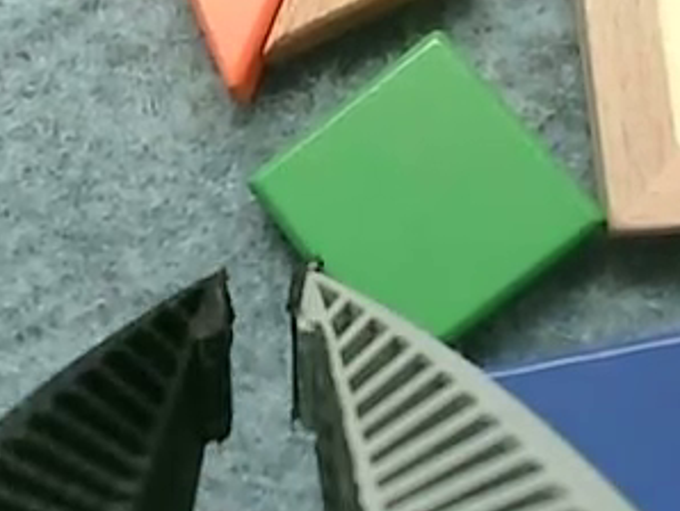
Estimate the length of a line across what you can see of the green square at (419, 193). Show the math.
True size ≈ 3.4 cm
Edge pixels: (348, 104), (505, 300)
Apparent size = √((505 − 348)² + (300 − 104)²) = 251 px
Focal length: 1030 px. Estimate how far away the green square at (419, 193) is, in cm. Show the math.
Depth = focal length × true size / apparent size = 1030 × 3.4 / 251 = 14.0 cm
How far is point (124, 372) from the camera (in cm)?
10.9
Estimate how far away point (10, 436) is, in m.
0.097
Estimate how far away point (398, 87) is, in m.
0.144
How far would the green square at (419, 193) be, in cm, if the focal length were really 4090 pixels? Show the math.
Depth = focal length × true size / apparent size = 4090 × 3.4 / 251 = 55.4 cm
